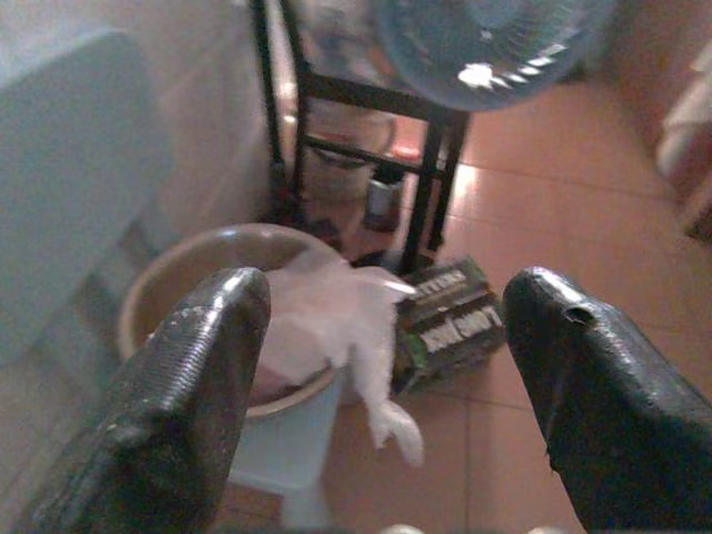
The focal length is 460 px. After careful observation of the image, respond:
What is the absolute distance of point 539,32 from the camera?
46.7cm

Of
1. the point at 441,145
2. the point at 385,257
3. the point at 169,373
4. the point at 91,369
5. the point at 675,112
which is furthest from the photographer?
the point at 675,112

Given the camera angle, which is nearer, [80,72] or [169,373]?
[169,373]

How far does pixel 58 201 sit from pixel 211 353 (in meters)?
0.457

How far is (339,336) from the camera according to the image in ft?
1.550

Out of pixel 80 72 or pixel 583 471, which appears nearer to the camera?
pixel 583 471

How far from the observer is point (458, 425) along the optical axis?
83.2 cm

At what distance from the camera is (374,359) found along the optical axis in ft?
1.686

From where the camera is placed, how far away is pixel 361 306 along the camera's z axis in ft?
1.580

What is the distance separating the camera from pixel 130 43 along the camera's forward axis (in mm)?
492

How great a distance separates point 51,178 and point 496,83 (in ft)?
1.498

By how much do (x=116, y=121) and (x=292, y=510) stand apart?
50.5 centimetres

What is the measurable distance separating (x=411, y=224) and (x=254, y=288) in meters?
0.762

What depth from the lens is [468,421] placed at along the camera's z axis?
838 mm

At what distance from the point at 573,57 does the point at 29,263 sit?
1.878 feet

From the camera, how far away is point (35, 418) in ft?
1.649

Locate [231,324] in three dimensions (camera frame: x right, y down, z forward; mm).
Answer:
(-21, 10, 77)

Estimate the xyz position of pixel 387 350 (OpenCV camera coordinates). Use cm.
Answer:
(3.3, 9.6, 52.3)

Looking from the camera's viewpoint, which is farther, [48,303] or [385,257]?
[385,257]

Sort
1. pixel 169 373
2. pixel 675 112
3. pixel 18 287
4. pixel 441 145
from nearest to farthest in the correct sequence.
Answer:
pixel 169 373 → pixel 18 287 → pixel 441 145 → pixel 675 112

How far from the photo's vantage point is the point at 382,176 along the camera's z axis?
106.0cm

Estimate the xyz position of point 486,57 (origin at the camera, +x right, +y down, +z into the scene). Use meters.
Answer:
(0.136, -0.223, 0.482)

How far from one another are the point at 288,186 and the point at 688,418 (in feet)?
3.364
